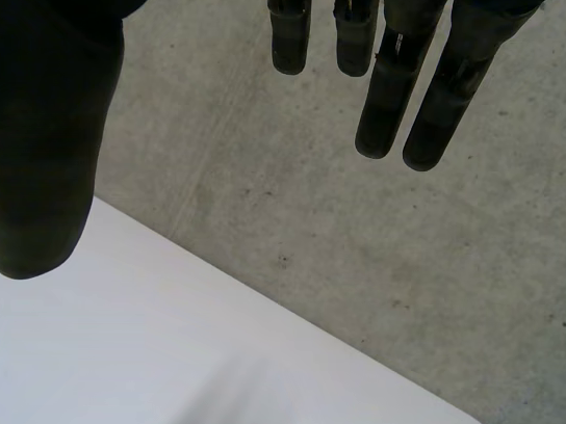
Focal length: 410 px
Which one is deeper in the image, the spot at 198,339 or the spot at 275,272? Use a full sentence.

Measured from the camera, the farther of the spot at 275,272 and the spot at 198,339 is the spot at 275,272.

